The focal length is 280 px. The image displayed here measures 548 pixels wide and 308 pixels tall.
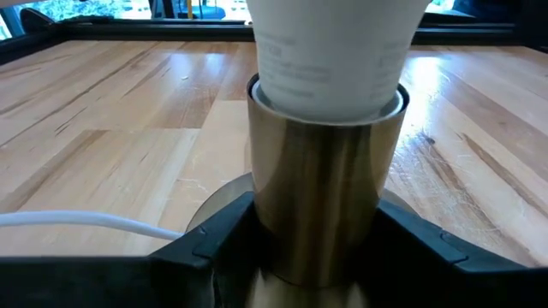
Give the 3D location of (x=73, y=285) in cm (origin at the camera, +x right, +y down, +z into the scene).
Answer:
(-2.7, 1.7, 3.7)

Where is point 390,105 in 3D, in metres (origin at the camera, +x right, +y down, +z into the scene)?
(0.028, -0.012, 0.066)

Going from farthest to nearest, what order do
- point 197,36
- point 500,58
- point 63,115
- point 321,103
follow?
point 197,36 > point 500,58 > point 63,115 > point 321,103

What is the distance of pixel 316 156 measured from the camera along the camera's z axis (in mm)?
64

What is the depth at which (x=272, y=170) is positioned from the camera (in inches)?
2.88

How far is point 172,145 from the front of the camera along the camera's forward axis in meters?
0.193

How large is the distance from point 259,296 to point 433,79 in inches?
12.21

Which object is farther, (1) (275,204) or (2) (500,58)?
(2) (500,58)

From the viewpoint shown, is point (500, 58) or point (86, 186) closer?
point (86, 186)

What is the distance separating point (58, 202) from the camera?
145mm

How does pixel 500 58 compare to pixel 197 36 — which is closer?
pixel 500 58

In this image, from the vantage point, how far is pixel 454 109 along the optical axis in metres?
0.244

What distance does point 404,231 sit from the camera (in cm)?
7.2

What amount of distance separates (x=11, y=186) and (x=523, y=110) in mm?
387

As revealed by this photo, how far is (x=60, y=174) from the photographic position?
0.543 ft

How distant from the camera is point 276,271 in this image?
3.78 inches

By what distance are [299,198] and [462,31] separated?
1.700 ft

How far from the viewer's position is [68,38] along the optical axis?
1.481 feet

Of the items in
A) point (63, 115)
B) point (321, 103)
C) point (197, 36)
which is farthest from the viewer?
point (197, 36)

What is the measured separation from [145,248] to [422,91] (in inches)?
10.97

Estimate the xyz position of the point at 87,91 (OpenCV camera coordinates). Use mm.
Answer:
(-189, -63, 276)

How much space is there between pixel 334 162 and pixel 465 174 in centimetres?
14.7

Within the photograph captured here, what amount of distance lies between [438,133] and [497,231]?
97 millimetres
